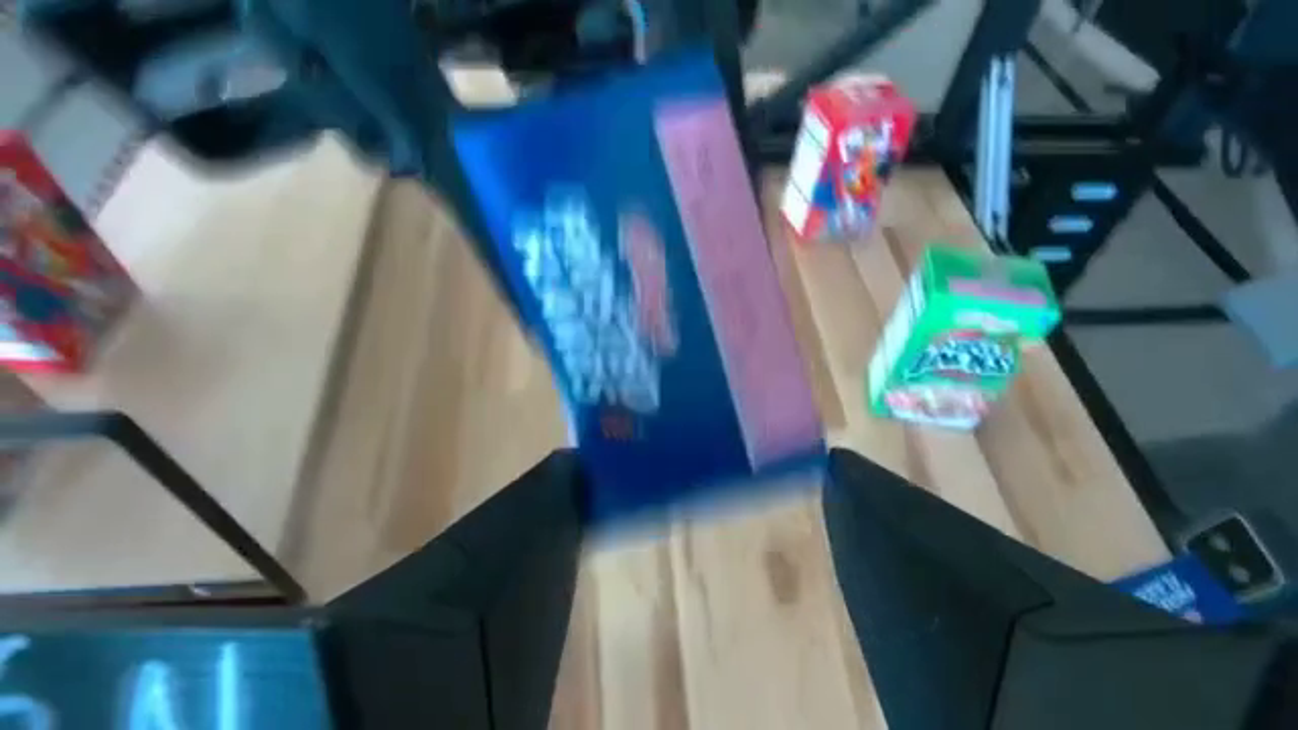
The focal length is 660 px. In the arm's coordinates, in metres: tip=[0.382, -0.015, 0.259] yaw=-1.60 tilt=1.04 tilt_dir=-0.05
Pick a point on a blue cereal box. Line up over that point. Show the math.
Blue cereal box: at (605, 171)
Going straight down, the gripper lands at: (714, 484)
Gap right in the picture ≈ -0.019 m
Gap up in the picture ≈ 0.033 m
Picture right, in the arm's axes = (cos(yaw), sin(yaw)) = (cos(-1.60), sin(-1.60)) = (-0.029, -1.000)
Picture up, in the arm's axes = (-sin(yaw), cos(yaw)) = (1.000, -0.029)
Move = gap right × picture right + gap up × picture up = -0.019 × (-0.029, -1.000) + 0.033 × (1.000, -0.029) = (0.034, 0.018) m
Target = tip + move = (0.382, -0.015) + (0.034, 0.018) = (0.416, 0.003) m
Length of the move = √(0.034² + 0.018²) = 0.038 m
Lined up to begin with (within 0.02 m)? 0.038 ≥ 0.02, so no
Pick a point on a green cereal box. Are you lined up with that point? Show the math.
Green cereal box: at (976, 311)
Going straight down, the gripper lands at: (714, 484)
Gap right in the picture ≈ 0.172 m
Gap up in the picture ≈ 0.200 m
Picture right, in the arm's axes = (cos(yaw), sin(yaw)) = (cos(-1.60), sin(-1.60)) = (-0.029, -1.000)
Picture up, in the arm's axes = (-sin(yaw), cos(yaw)) = (1.000, -0.029)
Move = gap right × picture right + gap up × picture up = 0.172 × (-0.029, -1.000) + 0.200 × (1.000, -0.029) = (0.195, -0.178) m
Target = tip + move = (0.382, -0.015) + (0.195, -0.178) = (0.577, -0.193) m
Length of the move = √(0.195² + (-0.178)²) = 0.264 m
Lined up (within 0.02 m)? 0.264 ≥ 0.02, so no
